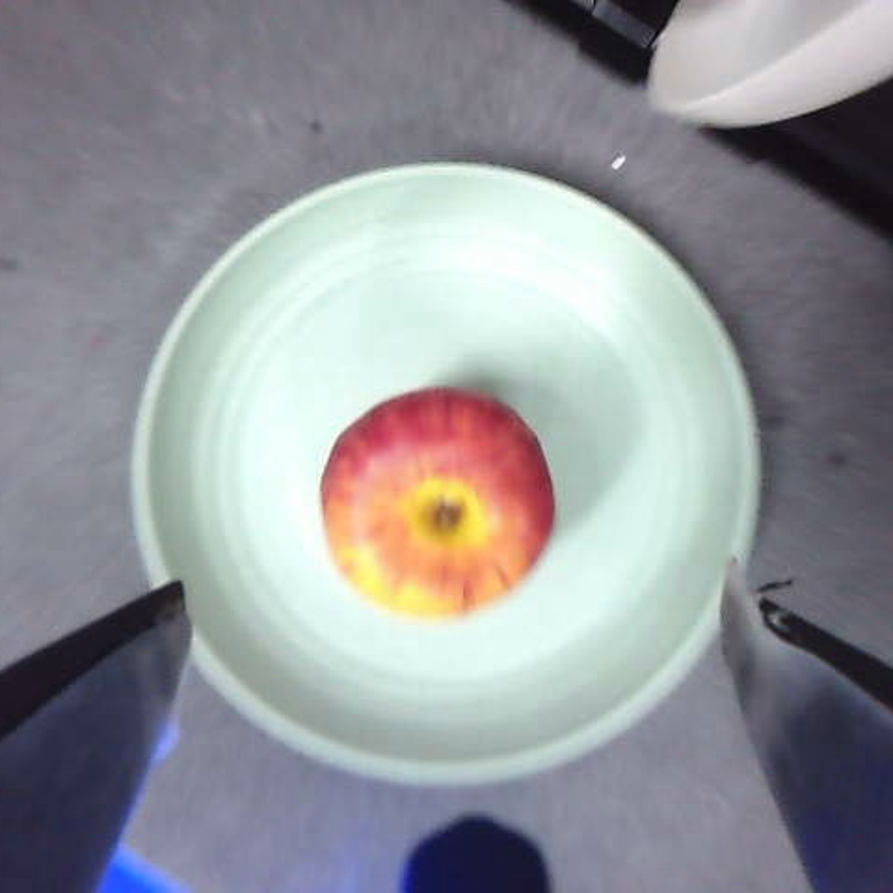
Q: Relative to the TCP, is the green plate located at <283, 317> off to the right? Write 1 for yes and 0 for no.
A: 0
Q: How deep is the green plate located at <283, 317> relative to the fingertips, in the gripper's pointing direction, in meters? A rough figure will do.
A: 0.17 meters.
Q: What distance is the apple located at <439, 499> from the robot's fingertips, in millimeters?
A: 96 millimeters.
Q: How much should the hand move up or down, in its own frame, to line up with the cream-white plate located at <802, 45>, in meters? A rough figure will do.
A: 0.09 meters up.
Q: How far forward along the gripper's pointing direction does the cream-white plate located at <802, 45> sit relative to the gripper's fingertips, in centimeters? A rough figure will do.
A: 7 centimeters.
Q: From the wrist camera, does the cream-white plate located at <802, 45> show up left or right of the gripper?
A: Right.
